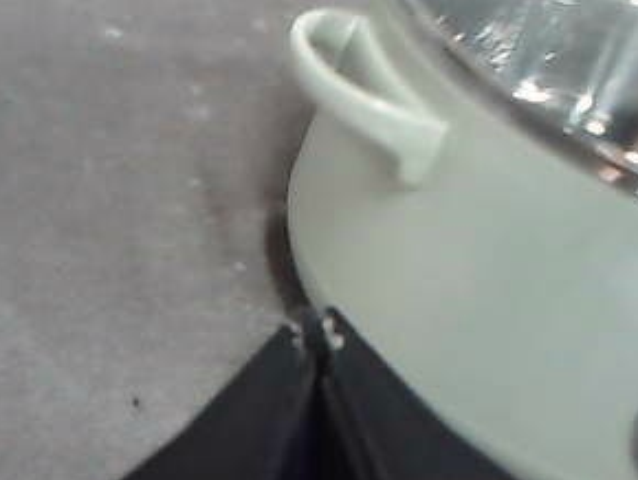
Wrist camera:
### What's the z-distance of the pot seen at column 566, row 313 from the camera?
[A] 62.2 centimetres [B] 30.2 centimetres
B

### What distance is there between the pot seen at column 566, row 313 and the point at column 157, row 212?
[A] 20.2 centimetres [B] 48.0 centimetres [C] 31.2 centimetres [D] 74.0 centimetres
A

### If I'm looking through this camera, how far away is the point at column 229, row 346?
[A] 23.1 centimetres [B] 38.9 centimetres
B

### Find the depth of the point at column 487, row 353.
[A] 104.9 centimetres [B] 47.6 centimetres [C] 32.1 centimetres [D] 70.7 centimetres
C

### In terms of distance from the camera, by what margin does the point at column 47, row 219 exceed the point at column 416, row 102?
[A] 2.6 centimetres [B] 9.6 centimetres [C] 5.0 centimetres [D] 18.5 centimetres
B

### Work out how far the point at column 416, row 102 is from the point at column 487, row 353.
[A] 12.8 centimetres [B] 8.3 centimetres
B

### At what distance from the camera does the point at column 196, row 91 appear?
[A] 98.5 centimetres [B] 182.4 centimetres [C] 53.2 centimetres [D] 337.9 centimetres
C

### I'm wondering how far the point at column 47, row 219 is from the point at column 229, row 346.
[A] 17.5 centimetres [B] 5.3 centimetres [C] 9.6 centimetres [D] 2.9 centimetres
C

